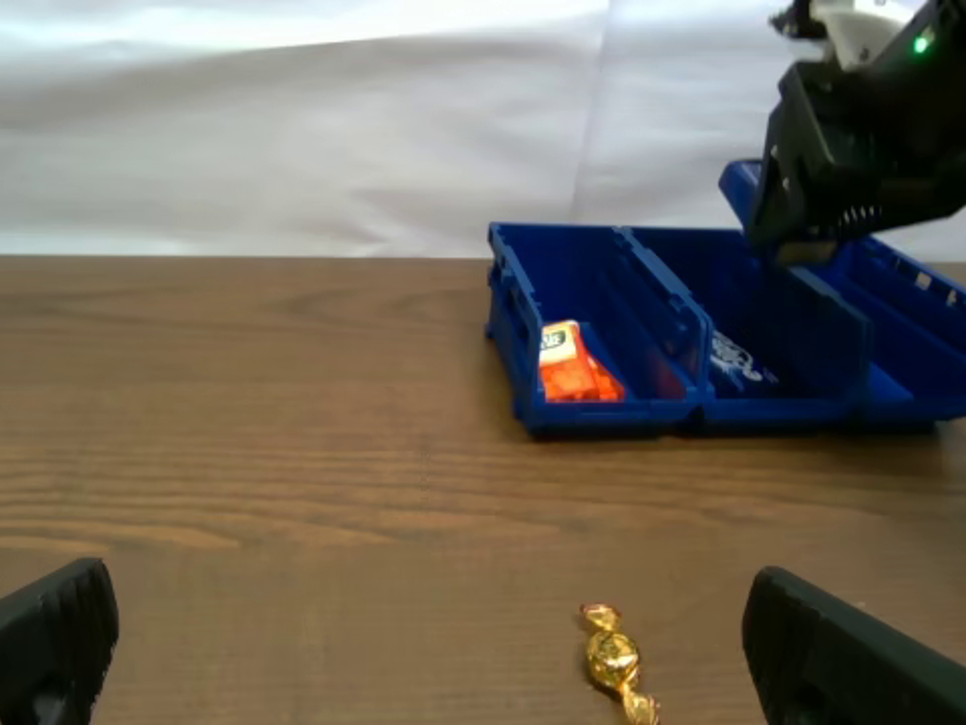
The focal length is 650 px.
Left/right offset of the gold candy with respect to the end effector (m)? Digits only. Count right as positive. +0.072
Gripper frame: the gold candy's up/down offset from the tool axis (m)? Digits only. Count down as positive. +0.146
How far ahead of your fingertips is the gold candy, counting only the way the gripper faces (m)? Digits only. 0.118
